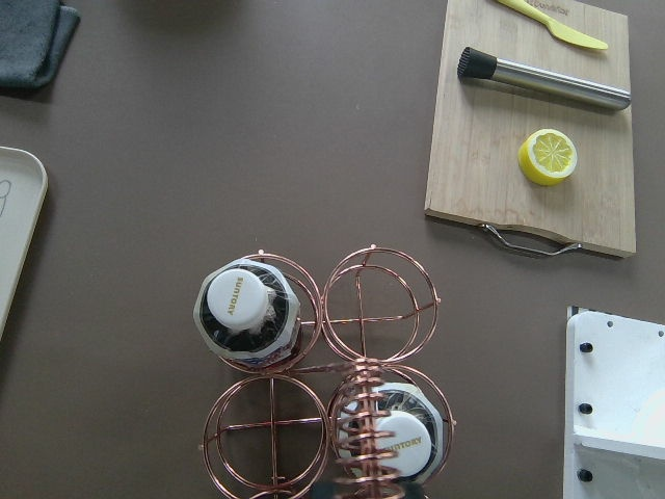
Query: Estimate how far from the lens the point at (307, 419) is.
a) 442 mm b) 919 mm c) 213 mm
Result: a
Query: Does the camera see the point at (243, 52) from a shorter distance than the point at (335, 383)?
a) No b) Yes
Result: a
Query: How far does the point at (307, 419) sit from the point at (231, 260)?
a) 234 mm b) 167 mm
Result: b
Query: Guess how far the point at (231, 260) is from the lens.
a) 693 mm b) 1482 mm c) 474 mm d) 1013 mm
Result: c
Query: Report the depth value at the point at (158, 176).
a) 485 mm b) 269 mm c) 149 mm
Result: a
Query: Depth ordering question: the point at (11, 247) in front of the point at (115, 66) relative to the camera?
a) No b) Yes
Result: b
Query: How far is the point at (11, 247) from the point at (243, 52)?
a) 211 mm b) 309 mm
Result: b
